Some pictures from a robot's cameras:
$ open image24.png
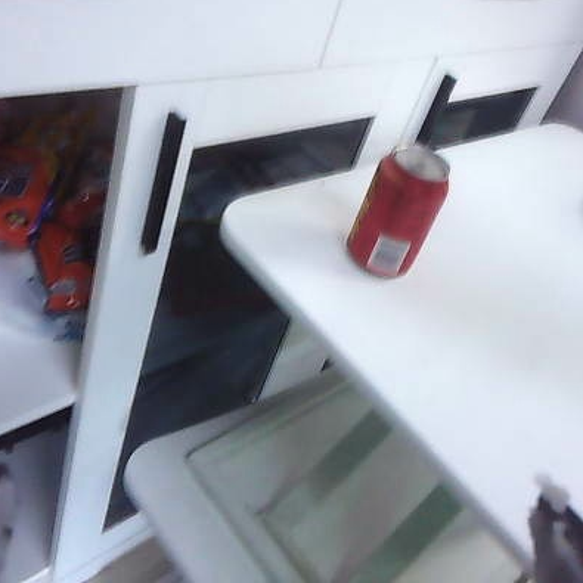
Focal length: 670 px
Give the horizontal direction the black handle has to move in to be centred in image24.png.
Right.

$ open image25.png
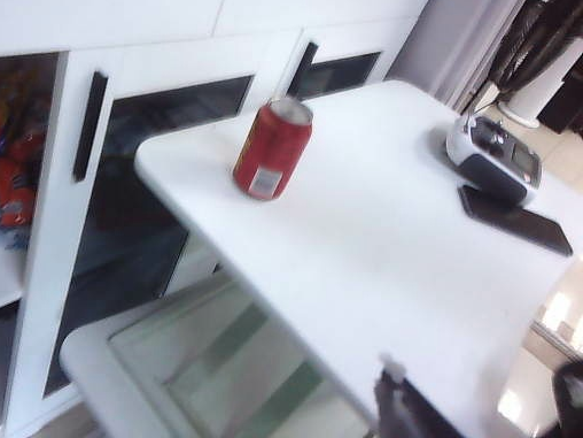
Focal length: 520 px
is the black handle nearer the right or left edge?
Left.

